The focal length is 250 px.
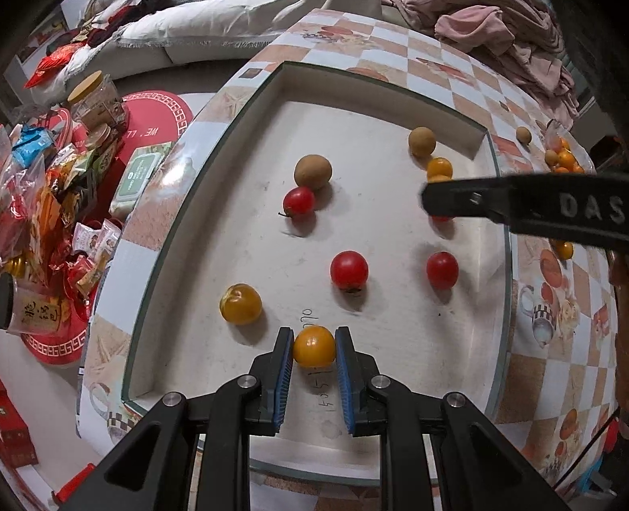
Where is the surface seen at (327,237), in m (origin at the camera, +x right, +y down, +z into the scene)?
(0.008, -0.011, 0.155)

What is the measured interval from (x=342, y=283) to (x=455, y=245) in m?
0.099

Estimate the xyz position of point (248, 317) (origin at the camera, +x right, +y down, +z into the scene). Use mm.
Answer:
(-34, 32, 121)

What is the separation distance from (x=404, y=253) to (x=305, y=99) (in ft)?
0.551

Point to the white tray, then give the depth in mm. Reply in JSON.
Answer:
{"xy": [271, 83], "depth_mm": 174}

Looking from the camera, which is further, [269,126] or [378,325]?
[269,126]

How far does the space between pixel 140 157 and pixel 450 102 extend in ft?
1.579

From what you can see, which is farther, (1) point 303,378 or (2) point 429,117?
(2) point 429,117

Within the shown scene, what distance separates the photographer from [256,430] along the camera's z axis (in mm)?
60

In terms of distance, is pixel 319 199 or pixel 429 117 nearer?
pixel 319 199

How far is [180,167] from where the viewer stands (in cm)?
17.2

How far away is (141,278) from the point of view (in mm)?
141

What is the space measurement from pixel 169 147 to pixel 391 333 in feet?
1.394

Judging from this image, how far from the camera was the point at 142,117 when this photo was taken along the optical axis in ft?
1.459

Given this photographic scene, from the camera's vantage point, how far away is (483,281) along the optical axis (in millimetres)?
152

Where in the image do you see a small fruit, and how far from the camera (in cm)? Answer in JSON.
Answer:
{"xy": [314, 347], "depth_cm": 10.9}

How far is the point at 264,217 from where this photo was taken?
15.7 centimetres

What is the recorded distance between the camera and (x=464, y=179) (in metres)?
0.096

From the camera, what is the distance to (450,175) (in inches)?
6.58
